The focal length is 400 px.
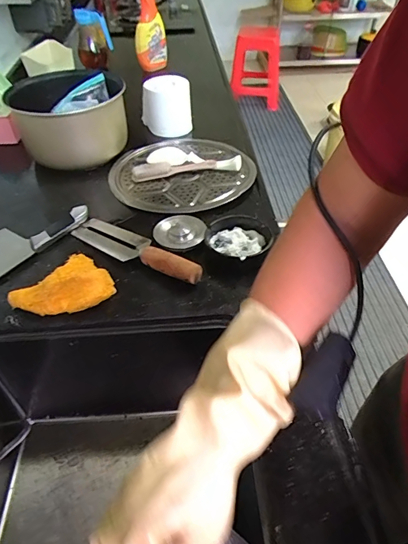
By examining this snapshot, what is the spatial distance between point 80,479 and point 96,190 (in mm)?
499

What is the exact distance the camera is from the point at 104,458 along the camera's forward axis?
60.7 cm

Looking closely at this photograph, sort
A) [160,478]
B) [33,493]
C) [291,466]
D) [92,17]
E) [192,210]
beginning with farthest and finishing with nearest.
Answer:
1. [92,17]
2. [192,210]
3. [33,493]
4. [291,466]
5. [160,478]

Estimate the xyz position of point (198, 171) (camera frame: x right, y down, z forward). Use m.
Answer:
(-0.012, -0.198, 0.798)

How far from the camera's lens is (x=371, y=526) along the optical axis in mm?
344

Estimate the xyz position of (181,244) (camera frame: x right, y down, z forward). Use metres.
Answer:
(-0.036, -0.043, 0.630)

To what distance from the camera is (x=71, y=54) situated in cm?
130.0

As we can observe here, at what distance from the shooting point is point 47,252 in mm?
626

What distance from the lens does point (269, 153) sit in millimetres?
2729

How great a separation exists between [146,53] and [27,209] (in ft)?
2.631

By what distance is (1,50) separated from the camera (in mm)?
1227

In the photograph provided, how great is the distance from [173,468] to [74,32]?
5.850ft

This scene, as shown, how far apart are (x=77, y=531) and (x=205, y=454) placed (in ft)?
1.276

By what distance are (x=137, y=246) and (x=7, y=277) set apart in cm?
19.5

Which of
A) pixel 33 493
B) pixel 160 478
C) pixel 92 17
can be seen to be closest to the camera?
pixel 160 478

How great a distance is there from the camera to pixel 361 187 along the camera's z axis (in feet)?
0.925

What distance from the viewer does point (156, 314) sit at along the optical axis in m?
0.534

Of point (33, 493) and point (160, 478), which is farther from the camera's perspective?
point (33, 493)

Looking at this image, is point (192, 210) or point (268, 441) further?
point (192, 210)

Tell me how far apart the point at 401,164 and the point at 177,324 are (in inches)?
14.06

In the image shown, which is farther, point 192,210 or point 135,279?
point 192,210

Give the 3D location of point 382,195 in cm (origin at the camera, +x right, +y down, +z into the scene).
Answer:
(12.5, -5.4, 28.2)

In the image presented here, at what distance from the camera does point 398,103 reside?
0.231 m
